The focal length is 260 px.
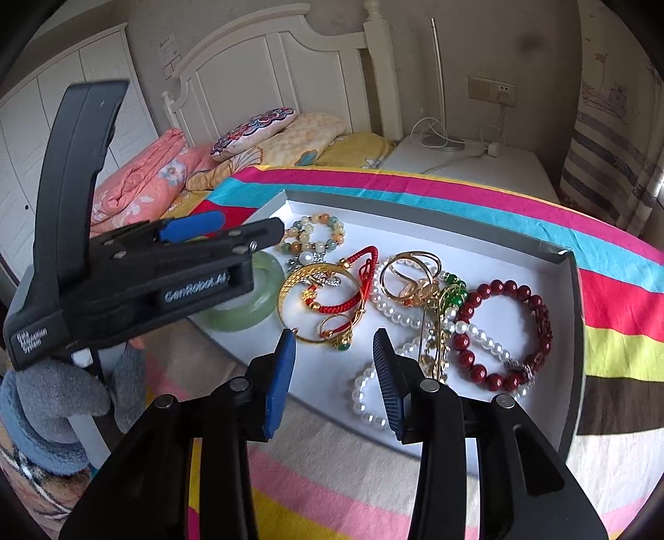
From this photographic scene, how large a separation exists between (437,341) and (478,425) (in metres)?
0.073

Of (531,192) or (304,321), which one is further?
(531,192)

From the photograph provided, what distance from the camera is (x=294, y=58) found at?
29.99 inches

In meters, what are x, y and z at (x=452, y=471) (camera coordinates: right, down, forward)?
(0.028, 0.047, 0.042)

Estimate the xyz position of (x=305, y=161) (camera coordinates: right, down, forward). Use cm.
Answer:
(-9.3, -36.8, 77.2)

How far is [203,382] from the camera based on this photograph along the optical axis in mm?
161

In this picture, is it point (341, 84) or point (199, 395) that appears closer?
point (199, 395)

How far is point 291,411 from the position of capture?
139mm

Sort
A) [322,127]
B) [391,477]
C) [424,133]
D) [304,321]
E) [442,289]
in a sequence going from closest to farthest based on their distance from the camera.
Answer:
1. [391,477]
2. [442,289]
3. [304,321]
4. [424,133]
5. [322,127]

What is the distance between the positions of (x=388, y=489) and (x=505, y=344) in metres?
0.113

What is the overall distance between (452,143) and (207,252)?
875mm

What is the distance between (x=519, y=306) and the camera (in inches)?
5.87

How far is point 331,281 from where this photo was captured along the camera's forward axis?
19.6 centimetres

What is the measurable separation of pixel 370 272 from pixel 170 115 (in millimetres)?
1950

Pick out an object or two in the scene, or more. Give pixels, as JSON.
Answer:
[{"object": "pearl strand", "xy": [376, 391]}]

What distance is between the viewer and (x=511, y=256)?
6.76 inches

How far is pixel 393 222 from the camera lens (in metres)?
0.221

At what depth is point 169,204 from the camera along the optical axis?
0.890m
